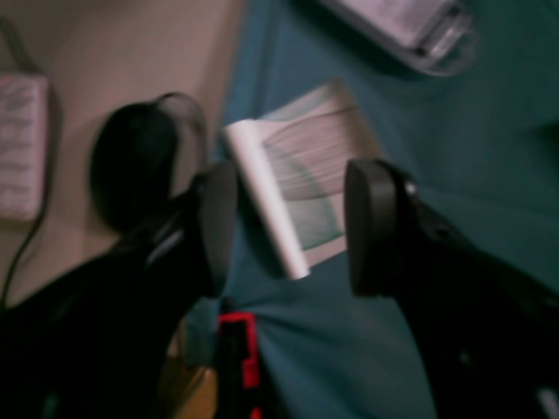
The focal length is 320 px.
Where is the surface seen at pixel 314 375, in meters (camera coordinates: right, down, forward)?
(0.026, 0.122, 0.229)

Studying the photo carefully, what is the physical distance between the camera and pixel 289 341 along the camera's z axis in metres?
0.23

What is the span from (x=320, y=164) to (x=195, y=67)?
0.424ft

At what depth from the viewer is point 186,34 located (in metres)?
0.27

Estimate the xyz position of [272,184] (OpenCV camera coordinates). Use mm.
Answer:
(-4, -17, 226)

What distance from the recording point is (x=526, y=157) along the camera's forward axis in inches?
8.25

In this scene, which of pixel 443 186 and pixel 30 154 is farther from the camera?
pixel 30 154

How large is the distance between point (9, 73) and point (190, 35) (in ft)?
0.51

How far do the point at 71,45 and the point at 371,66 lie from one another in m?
0.26

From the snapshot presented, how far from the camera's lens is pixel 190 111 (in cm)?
26.0

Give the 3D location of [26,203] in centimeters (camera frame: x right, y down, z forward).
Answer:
(-20.5, -0.5, 27.0)

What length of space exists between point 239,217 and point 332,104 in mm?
111

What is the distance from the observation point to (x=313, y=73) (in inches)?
9.56

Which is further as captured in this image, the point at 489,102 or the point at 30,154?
the point at 30,154

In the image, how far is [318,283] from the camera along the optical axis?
233 mm

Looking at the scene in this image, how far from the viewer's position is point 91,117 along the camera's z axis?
0.918 feet

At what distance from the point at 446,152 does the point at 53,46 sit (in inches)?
13.56

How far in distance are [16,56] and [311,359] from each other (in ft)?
1.21

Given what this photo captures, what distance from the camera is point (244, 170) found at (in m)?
0.23

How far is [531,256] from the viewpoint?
0.672 feet
